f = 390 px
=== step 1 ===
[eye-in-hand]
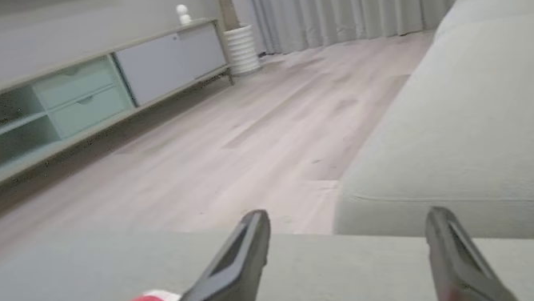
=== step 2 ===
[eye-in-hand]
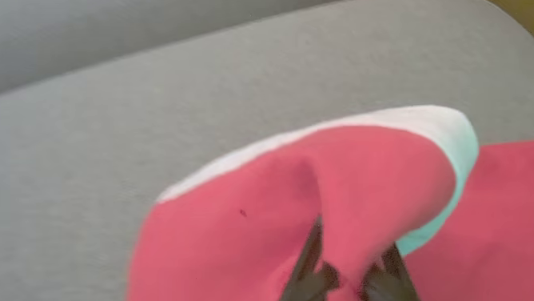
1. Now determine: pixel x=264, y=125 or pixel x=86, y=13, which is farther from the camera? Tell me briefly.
Pixel x=86, y=13 lies farther out.
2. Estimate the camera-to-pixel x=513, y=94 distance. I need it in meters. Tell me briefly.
It's about 0.26 m away.
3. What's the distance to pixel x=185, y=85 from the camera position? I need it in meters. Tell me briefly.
0.32 m.
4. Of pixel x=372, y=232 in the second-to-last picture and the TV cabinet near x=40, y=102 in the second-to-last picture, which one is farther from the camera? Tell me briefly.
The TV cabinet near x=40, y=102 in the second-to-last picture, by depth.
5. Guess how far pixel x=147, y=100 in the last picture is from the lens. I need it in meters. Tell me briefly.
Its depth is about 0.32 m.
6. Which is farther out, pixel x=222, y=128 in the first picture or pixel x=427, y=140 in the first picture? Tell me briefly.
Pixel x=222, y=128 in the first picture, I'd say.
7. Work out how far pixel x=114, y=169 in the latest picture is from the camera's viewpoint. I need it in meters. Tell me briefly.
I'd estimate 0.28 m.
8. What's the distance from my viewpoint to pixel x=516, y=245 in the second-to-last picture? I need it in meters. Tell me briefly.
Looks like 0.30 m.
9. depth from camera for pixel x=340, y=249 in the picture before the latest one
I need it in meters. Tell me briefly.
Approximately 0.37 m.
